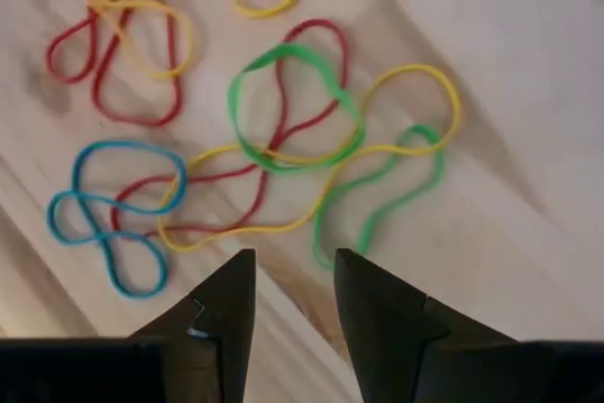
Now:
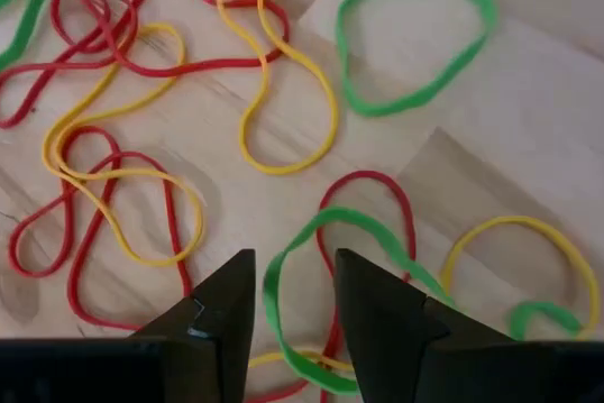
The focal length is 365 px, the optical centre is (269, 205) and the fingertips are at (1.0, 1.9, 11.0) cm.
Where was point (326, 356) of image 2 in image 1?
[269, 149]
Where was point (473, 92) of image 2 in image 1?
out of view
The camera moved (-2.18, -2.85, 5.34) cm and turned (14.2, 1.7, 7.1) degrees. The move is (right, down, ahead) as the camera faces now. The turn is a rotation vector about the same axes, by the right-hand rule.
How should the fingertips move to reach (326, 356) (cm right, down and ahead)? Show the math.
Same point in image 1: (269, 149)
Lens distortion: small
Corrected for the turn = (269, 149) rotated by (-14.2, -1.7, -7.1) degrees = (257, 241)
Shift in y = 241 - 356 = -115 px
Pixels from centre = 241 - 205 = 36 px
Depth = (focal length · move down - pixels from centre · move ahead) / shift = (365 · (-2.85) - 36 · 5.34) / (-115) = (-1040.25 - 192.24) / (-115) = -1232.49 / (-115) = 10.7 cm
Right of the camera = (x - centre x) · depth / focal length = (326 - 269) · 10.7 / 365 = 1.7 cm
Down from the camera = (y - centre y) · depth / focal length = (356 - 205) · 10.7 / 365 = 4.4 cm
Offset = (right, down, depth) - fingertips = (1.7, 4.4, 10.7) - (1.0, 1.9, 11.0) = (0.7, 2.5, -0.3) cm
If I closed now, would that point be between the fingertips? no
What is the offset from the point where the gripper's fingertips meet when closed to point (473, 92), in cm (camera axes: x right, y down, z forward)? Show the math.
Same point in image 1: out of view, so can't triangulate
Depth by eye ≈ 11.9 cm
Right of the camera = (x - centre x) · depth / focal length = (473 - 269) · 11.9 / 365 = 6.7 cm
Down from the camera = (y - centre y) · depth / focal length = (92 - 205) · 11.9 / 365 = -3.7 cm
Offset = (right, down, depth) - fingertips = (6.7, -3.7, 11.9) - (1.0, 1.9, 11.0) = (5.7, -5.6, 0.9) cm
If I closed now, would that point be between the fingertips? no
